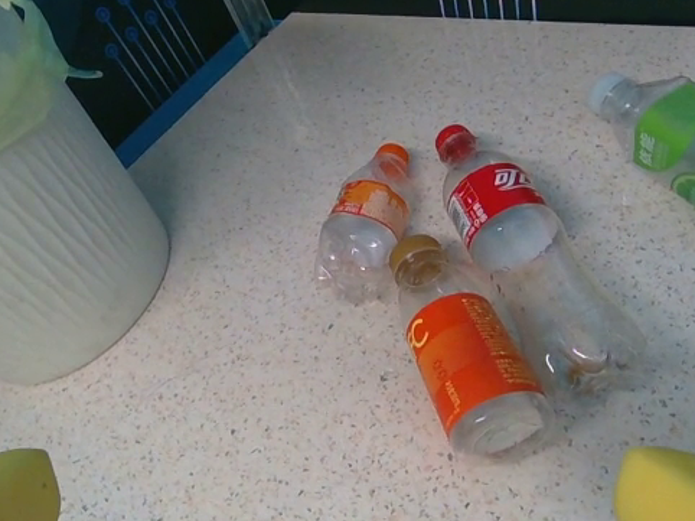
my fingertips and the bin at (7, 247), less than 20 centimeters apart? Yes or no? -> no
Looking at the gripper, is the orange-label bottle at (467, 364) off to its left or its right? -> right
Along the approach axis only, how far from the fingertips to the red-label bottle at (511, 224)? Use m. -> 0.267 meters
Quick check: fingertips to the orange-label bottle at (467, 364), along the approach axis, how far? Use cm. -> 18.3 centimeters
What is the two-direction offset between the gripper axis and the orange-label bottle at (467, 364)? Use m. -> right by 0.075 meters and down by 0.110 meters
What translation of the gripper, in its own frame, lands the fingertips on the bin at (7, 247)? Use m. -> left by 0.230 meters, down by 0.093 meters and forward by 0.297 meters
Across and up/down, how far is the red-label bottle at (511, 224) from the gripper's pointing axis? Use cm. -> right by 11.6 centimeters and down by 6.3 centimeters
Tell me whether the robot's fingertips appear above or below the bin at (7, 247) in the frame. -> below
